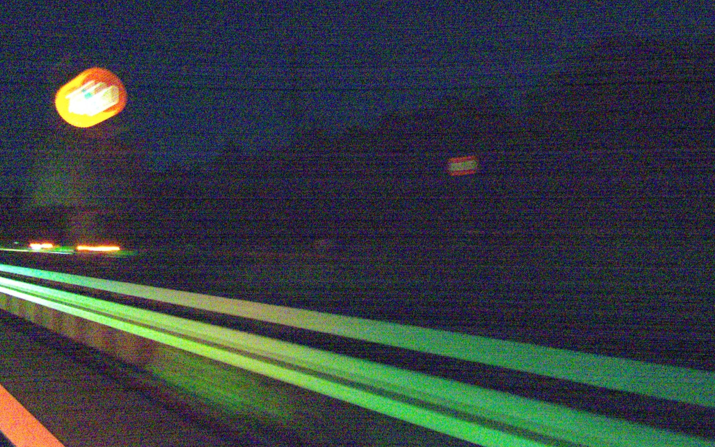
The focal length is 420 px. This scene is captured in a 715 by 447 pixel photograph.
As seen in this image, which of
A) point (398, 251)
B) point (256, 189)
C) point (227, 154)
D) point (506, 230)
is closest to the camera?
point (506, 230)

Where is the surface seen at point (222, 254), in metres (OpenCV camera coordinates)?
(-11.74, 2.61, 36.23)

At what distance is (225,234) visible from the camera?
43.9 metres

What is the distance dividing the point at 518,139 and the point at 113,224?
5901 cm

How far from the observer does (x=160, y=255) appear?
143 ft

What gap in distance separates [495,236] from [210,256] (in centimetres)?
2414

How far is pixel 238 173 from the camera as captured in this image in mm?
45534

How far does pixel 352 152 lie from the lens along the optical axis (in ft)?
134

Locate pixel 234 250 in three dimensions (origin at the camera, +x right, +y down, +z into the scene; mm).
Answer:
(-12214, 2626, 41202)

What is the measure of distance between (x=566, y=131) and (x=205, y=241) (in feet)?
118

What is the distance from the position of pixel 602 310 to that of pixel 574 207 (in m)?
24.4

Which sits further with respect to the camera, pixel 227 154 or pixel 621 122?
pixel 227 154

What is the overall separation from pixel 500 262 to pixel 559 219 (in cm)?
677

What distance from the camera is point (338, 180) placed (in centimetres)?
3552

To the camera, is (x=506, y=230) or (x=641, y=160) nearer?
(x=641, y=160)

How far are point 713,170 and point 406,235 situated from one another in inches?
679

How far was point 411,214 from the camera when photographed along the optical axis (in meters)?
30.2

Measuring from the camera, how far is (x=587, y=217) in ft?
81.8

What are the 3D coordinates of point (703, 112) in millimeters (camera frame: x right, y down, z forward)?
(17643, -5518, 22873)

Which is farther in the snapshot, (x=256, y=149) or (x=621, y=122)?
(x=256, y=149)

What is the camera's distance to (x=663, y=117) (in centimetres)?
2574

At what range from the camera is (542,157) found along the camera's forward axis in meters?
29.3

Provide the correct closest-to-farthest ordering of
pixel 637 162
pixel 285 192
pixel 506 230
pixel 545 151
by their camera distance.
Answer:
1. pixel 637 162
2. pixel 506 230
3. pixel 545 151
4. pixel 285 192
